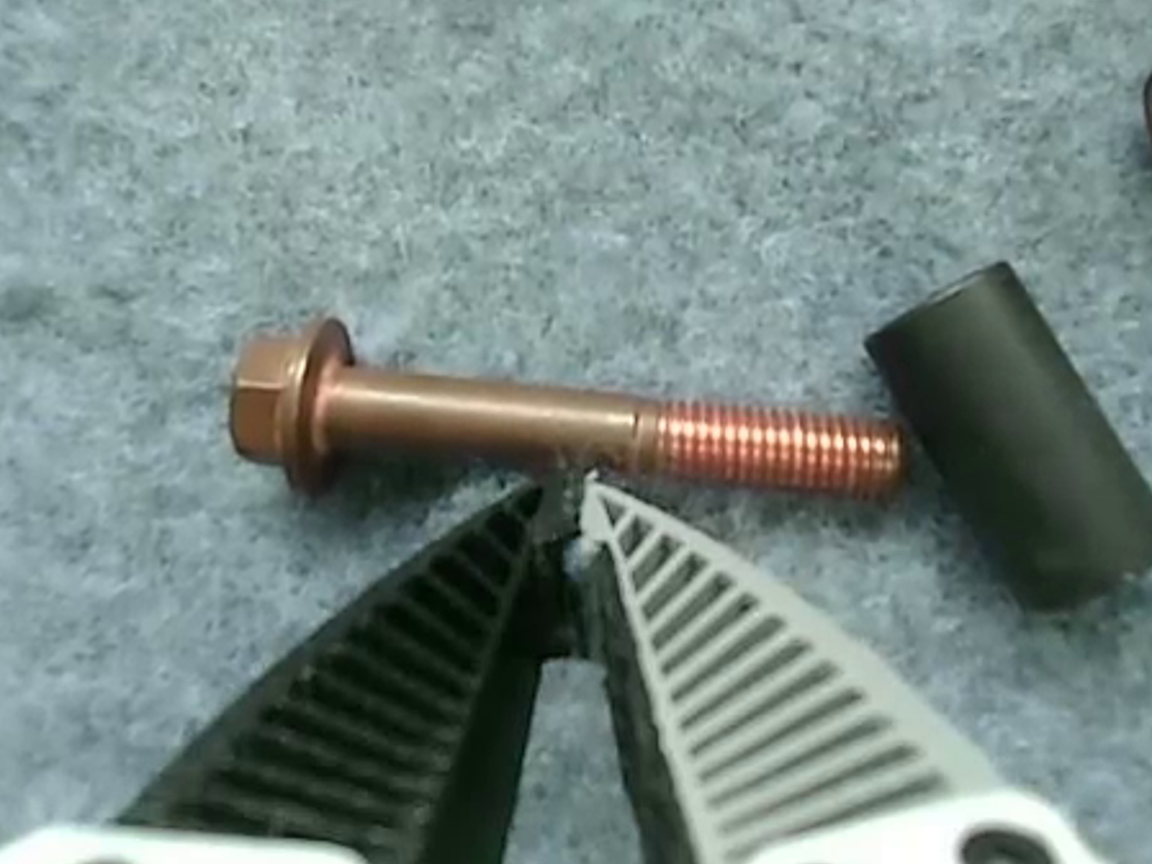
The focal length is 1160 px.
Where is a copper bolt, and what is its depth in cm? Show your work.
Location: (556, 423)
Edge pixels: (232, 402), (808, 412)
Apparent size = √((808 - 232)² + (412 - 402)²) = 576 px
Physical size ≈ 6.4 cm
Distance = focal length · physical size / apparent size = 1160 · 6.4 / 576 = 12.9 cm
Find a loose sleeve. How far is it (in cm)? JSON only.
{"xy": [1017, 433], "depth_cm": 12.0}
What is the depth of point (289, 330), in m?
0.14
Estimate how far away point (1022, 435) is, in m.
0.12
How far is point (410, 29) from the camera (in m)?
0.15
